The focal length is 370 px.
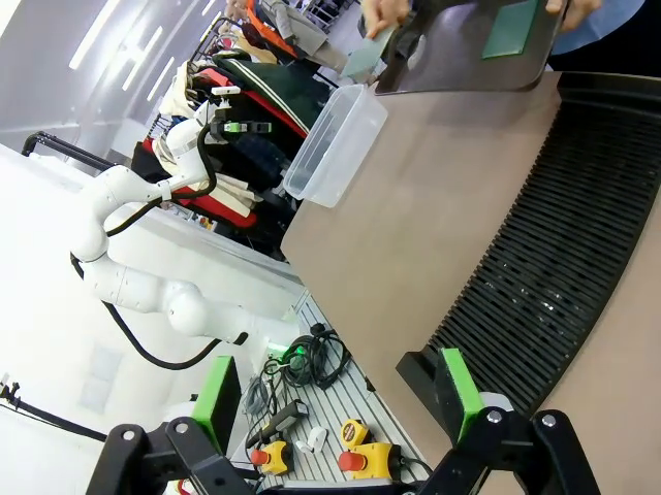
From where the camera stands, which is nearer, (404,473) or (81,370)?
(404,473)

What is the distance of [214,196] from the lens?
206.1 cm

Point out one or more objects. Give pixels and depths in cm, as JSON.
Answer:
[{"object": "rack", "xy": [559, 237], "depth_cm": 37.4}]

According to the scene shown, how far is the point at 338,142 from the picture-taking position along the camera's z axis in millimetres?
852

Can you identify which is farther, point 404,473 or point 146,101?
point 146,101

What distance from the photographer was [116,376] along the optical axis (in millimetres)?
2021

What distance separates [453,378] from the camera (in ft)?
0.372

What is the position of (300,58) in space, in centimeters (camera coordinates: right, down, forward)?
(-28.1, -178.6, 305.2)

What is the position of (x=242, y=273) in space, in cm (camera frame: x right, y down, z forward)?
(-51.4, 10.5, 212.2)

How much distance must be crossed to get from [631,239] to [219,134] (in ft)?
2.935

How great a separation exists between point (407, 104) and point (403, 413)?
2.254 ft

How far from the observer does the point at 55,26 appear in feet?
5.751

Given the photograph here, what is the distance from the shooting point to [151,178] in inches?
78.11

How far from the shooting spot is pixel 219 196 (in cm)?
207.2

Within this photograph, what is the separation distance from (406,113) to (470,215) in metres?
0.398

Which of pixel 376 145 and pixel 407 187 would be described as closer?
pixel 407 187

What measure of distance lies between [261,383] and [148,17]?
452.7cm

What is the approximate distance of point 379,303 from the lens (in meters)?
0.640
